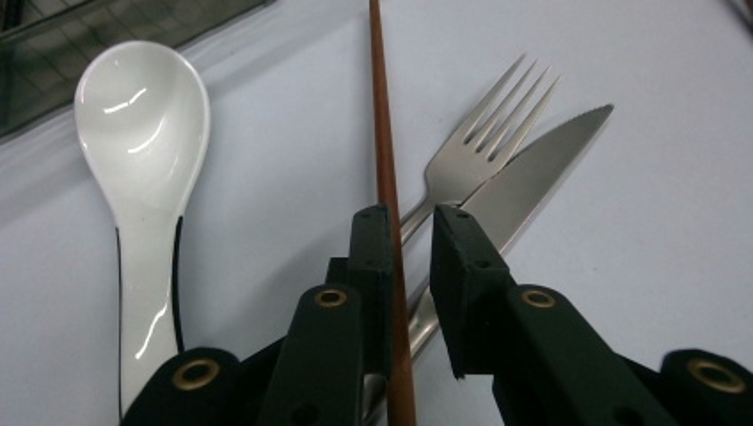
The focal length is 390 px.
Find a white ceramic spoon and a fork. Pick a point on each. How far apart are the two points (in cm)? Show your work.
White ceramic spoon: at (142, 102), depth ≈ 13.2 cm
Fork: at (469, 158), depth ≈ 14.8 cm
Difference across the image ≈ 11.8 cm
Depth difference = 14.8 - 13.2 = 1.6 cm
Total distance = sqrt(difference across the image^2 + depth difference^2) = sqrt(11.8^2 + 1.6^2) = 11.9 cm
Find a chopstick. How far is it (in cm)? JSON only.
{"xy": [400, 403], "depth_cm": 8.2}
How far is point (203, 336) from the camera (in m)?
0.112
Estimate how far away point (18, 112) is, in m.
0.131
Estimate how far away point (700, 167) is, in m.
0.160
